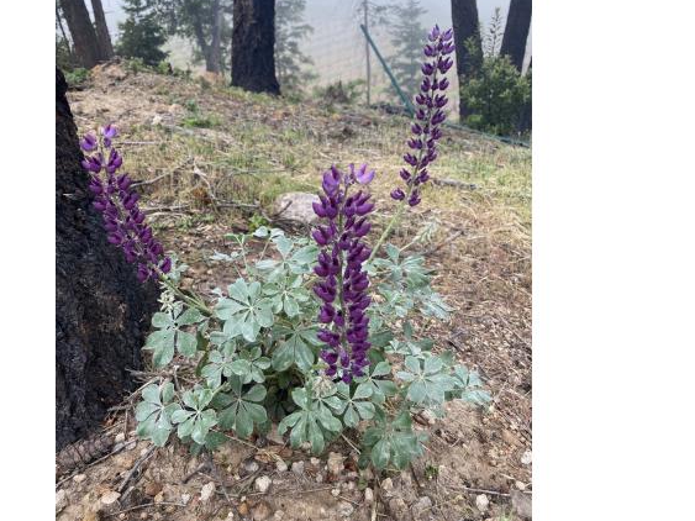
Tell me the actual length of the clump of green foliage at <287, 361>. Round it. Approx. 0.49 metres.
